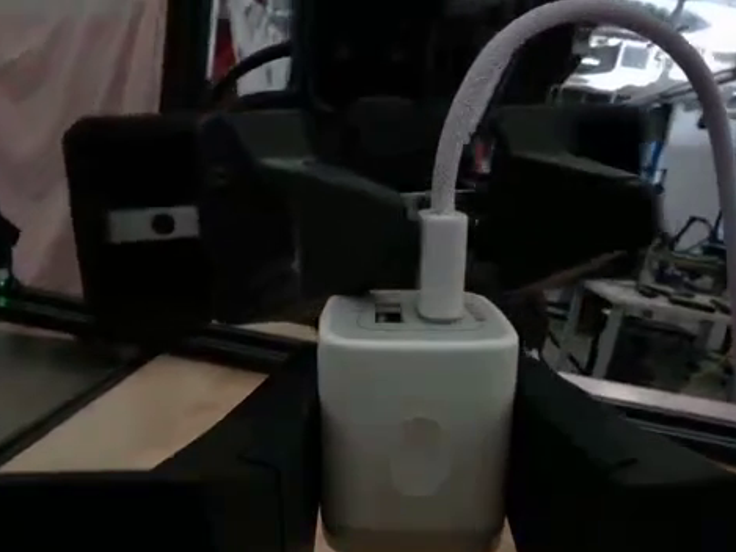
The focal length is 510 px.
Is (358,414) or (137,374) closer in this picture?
(358,414)

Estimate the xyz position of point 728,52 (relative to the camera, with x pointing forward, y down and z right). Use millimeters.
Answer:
(4069, -1780, 2868)

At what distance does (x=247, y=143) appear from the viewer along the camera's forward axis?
0.402 feet

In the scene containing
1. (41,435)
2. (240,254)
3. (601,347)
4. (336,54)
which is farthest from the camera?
(601,347)

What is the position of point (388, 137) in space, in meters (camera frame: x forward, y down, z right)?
(0.159, -0.043, 0.006)

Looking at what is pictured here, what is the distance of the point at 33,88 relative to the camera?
74.11 inches

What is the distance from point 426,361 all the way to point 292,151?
0.220 feet

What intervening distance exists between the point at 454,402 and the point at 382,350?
14 mm

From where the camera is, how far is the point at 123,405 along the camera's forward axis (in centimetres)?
42.8

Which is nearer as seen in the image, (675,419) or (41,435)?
(41,435)

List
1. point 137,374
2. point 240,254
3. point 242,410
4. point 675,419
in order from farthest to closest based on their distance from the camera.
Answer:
1. point 675,419
2. point 137,374
3. point 240,254
4. point 242,410

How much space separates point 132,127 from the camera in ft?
0.450

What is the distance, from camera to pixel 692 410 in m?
0.603

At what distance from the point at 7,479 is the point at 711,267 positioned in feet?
13.809

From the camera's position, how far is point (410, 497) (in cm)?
8.1

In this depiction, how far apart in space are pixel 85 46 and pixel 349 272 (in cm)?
220.6

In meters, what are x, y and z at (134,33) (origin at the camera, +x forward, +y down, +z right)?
(1.822, -0.888, -0.857)

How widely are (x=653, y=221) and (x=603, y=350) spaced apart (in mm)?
2634

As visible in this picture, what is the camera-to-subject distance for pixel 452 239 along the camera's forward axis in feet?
0.282

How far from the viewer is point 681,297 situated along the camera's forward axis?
2.465 m

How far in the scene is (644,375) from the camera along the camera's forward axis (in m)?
2.821

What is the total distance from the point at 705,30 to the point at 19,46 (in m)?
4.573

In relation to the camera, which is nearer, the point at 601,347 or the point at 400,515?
the point at 400,515
